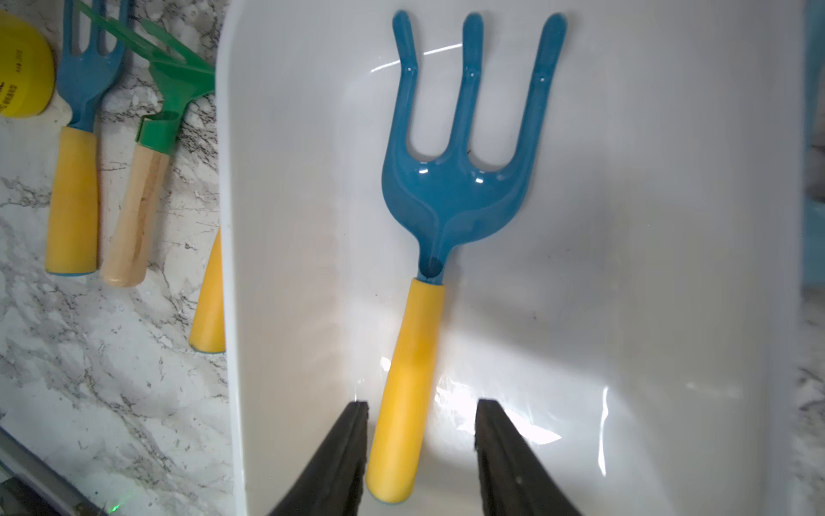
Project the fingertip-to-glossy white storage box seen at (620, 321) vector onto the approach axis: how long is it? Roughly is fine.

40mm.

how much to nudge the hand left or right for the glossy white storage box
Roughly is fine.

Right by 90mm.

